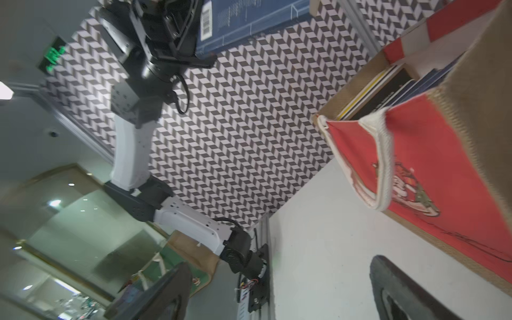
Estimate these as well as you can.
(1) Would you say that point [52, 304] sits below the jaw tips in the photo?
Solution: yes
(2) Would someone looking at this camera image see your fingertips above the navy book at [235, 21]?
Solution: no
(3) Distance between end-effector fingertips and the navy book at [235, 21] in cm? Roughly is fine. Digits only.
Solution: 21
